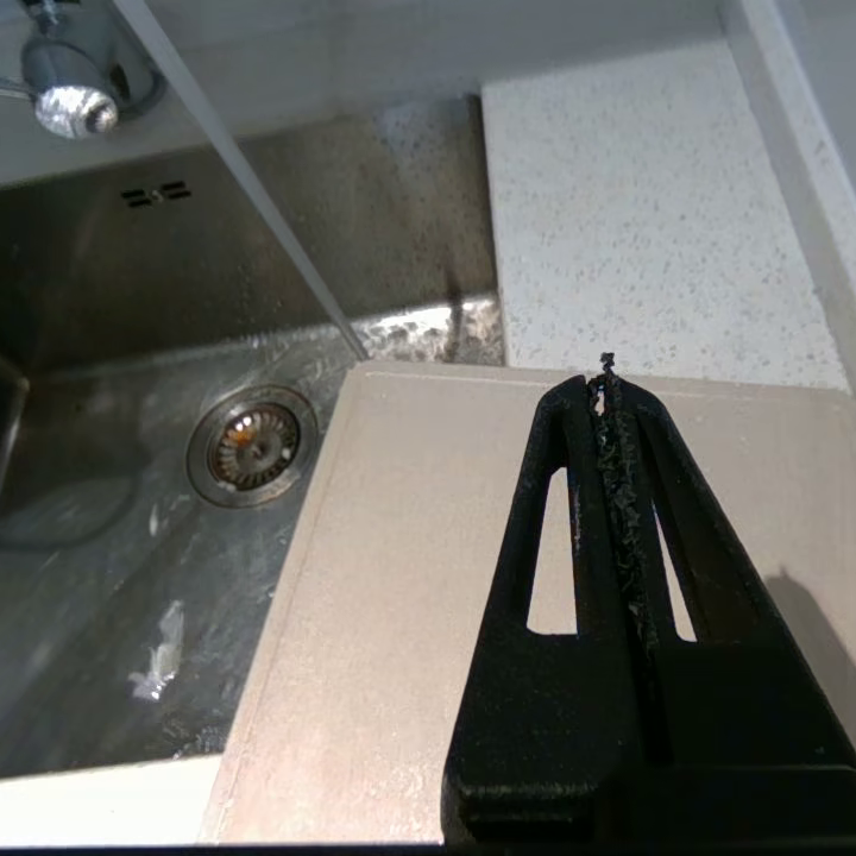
Find the drain in the camera frame (x right, y down, z forward) and report its coordinates in inches. -> -8.8, 0.7, 25.0
